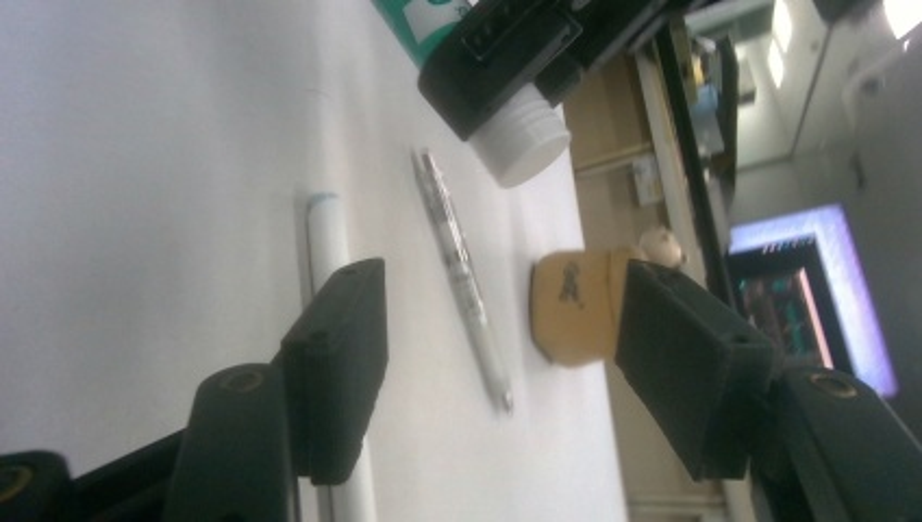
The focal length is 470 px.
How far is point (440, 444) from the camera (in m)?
0.209
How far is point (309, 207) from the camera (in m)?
0.165
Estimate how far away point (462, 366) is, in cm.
24.1
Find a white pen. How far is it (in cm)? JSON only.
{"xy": [468, 299], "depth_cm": 24.8}
